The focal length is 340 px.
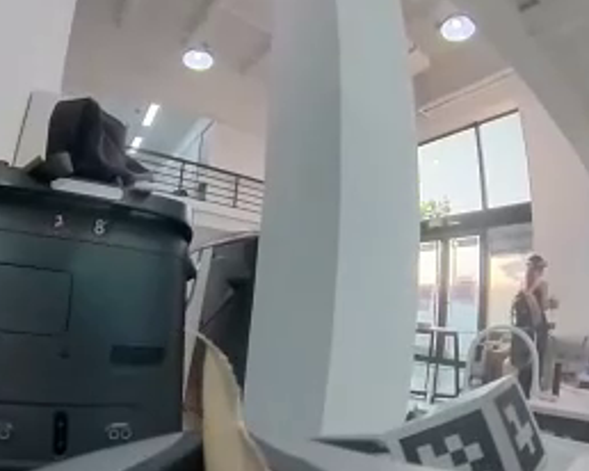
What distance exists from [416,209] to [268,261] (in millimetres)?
291

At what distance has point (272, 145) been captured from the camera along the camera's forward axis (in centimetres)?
73.1

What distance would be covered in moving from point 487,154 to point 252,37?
4.44 metres

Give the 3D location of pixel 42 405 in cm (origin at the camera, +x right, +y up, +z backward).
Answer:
(-44.1, -30.5, -46.3)

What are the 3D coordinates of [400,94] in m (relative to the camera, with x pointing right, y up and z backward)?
(0.210, 0.271, -0.661)

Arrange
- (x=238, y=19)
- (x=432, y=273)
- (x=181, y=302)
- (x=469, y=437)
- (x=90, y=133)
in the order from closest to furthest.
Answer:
(x=469, y=437)
(x=90, y=133)
(x=181, y=302)
(x=238, y=19)
(x=432, y=273)

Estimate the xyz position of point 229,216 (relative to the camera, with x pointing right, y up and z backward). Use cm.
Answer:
(-113.2, 35.4, -600.4)

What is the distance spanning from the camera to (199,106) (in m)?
5.83

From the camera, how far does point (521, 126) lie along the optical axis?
538.9 cm

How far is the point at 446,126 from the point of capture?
6316mm

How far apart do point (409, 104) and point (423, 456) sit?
0.64 m

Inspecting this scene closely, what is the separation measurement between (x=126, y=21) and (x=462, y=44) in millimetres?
5461

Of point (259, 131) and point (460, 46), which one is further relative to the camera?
point (259, 131)

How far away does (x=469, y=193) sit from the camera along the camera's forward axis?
5.94 meters

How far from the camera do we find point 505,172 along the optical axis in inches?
219.39

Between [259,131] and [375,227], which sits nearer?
[375,227]

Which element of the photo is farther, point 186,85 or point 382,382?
point 186,85

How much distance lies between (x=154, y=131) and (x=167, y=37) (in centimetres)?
168.1

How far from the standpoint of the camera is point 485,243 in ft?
18.50

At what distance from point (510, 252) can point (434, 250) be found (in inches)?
50.15

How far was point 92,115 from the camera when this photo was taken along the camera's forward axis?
62.2 centimetres

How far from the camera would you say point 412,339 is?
23.11 inches

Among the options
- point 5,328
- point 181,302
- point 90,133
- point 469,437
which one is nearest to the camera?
point 469,437
